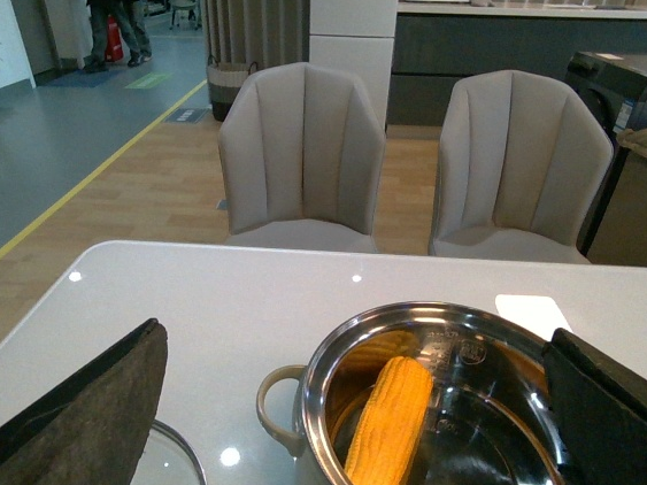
(1) How far left or right should I steer the arm to line up with the pot at pixel (490, 453)? Answer in a sentence.
Solution: For the fingers to line up with the pot at pixel (490, 453), the hand should shift 15.4 cm to the right.
(2) What planar move lines the claw up with the corn at pixel (393, 418), no forward motion? Answer in a sentence.
Solution: For the TCP to aim directly at the corn at pixel (393, 418), the required in-plane correction is 6.1 cm to the right and 25.4 cm down.
(3) Along the tool's pointing axis, how far past the tip is the corn at pixel (393, 418)? Answer in a sentence.
Solution: Looking down the gripper's axis, the fingertips are behind the corn at pixel (393, 418) by 18.3 cm.
(4) Find the gripper-frame vertical offset from the pointing axis to the pot at pixel (490, 453). Answer in a sentence.
Solution: For the arm to point straight at the pot at pixel (490, 453), its up/down shift in the gripper's own frame is 30.4 cm down.
(5) In this picture, how far from the camera is the pot at pixel (490, 453)? Answer in a sentence.
Solution: From the lens, the pot at pixel (490, 453) is about 41.4 cm away.
